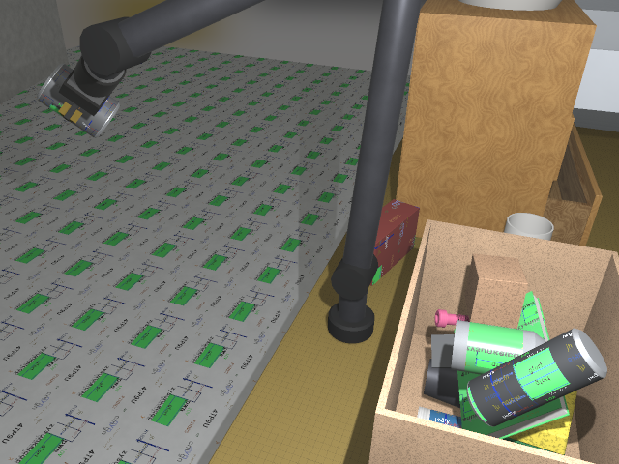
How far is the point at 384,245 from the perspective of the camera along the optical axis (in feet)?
3.336

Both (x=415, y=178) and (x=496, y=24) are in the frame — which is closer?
(x=496, y=24)

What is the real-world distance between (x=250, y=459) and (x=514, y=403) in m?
0.344

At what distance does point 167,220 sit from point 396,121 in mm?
2181

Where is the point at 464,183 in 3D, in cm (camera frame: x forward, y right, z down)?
(110.2, 31.4, -9.9)

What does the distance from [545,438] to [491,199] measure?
57.3 centimetres

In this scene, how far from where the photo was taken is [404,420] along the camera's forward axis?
497mm

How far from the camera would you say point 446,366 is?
761 millimetres

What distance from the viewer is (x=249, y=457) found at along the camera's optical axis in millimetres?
710

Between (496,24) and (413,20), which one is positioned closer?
(413,20)

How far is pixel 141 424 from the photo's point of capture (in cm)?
167.3

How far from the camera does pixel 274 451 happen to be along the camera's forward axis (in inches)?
28.30

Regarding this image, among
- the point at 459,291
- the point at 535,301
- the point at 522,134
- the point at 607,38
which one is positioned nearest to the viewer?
the point at 535,301

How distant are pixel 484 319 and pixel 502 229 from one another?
1.563 feet

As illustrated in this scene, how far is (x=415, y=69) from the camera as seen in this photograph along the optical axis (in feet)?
3.340

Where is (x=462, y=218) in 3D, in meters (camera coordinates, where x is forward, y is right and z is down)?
(1.142, 0.321, -0.027)

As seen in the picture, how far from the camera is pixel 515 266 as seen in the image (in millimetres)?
711
